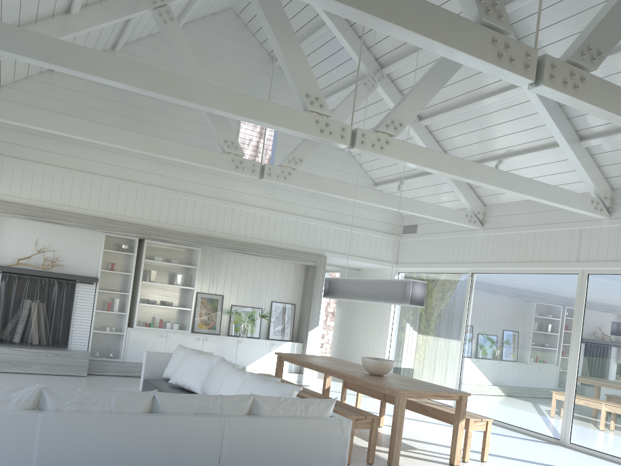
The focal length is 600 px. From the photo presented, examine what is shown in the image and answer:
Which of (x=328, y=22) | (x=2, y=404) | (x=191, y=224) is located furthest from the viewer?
(x=191, y=224)

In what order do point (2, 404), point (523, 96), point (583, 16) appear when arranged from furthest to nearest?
point (523, 96)
point (583, 16)
point (2, 404)

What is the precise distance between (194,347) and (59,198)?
315cm

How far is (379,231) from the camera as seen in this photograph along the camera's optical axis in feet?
38.4

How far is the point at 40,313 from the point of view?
8.81 metres

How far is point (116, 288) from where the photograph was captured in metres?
9.73

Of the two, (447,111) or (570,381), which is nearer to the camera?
(570,381)

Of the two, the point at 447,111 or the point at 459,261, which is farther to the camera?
the point at 459,261

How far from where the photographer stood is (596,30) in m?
4.29

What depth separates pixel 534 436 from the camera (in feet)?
27.0

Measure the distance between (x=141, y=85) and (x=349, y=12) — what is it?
2.35m

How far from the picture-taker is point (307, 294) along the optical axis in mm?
11042

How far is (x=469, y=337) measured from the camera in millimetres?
9753

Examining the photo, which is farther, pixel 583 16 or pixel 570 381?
pixel 570 381

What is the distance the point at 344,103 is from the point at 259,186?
2.49m

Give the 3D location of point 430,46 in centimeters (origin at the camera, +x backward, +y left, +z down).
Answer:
(-368, -71, -111)

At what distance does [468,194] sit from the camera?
385 inches

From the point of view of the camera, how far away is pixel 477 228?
9.96 m

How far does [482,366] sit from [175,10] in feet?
23.6

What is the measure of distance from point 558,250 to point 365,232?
3.94 meters

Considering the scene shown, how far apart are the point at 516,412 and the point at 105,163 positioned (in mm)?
7300

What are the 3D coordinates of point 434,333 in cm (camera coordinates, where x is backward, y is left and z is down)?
(-1061, -223, 182)

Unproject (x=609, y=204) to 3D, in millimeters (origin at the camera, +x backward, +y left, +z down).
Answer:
(-7865, -3922, -371)
